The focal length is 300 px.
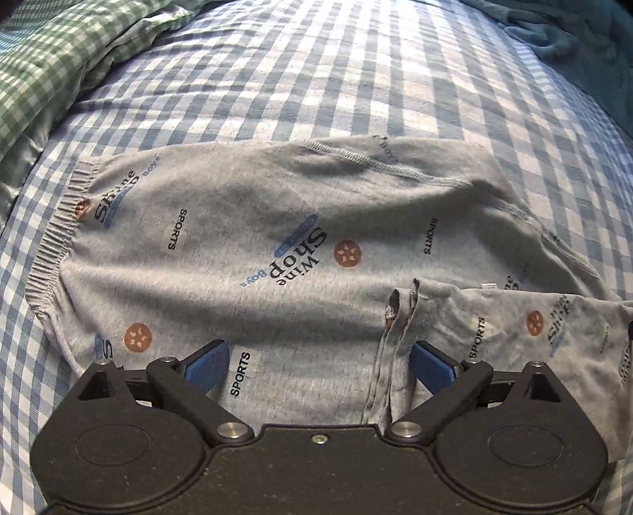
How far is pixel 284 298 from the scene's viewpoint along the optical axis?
0.16 metres

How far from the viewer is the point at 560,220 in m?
0.22

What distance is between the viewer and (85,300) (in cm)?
14.2

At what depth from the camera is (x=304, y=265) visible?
17.3 cm

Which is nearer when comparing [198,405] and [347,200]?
[198,405]

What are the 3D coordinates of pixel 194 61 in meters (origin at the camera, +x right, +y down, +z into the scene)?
(-0.143, -0.241, 0.250)

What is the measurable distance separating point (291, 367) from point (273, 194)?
0.332 feet

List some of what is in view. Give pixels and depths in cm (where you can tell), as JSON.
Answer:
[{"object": "blue checked bed sheet", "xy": [356, 79], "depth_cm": 24.8}, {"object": "ribbed waistband", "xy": [52, 246]}, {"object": "green checked pillow", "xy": [52, 60]}, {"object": "grey printed pants", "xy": [277, 238], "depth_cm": 17.4}]

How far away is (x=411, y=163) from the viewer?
0.603 feet

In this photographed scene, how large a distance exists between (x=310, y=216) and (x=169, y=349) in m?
0.11

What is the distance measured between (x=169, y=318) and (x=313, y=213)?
10.5 centimetres

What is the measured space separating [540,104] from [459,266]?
0.35m

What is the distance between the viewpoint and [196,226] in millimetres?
167

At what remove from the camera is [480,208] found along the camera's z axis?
18.0cm

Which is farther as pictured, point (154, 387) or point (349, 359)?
point (349, 359)

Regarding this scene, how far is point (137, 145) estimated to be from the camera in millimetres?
208

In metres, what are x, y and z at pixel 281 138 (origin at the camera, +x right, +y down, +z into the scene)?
(-0.030, -0.106, 0.215)

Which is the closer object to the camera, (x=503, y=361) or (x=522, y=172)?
(x=503, y=361)
